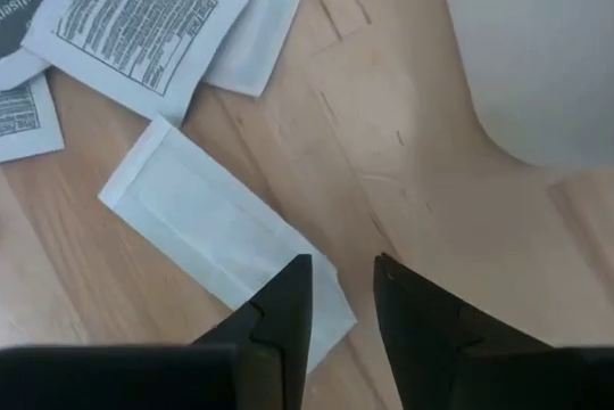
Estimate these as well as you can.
the plain white packet at x=218, y=232 L/R of the jaws: Left
the plain white packet at x=218, y=232 up/down from approach axis (gripper frame): Up: 0.6 centimetres
camera-to-plain white packet at x=218, y=232 distance: 11.7 centimetres
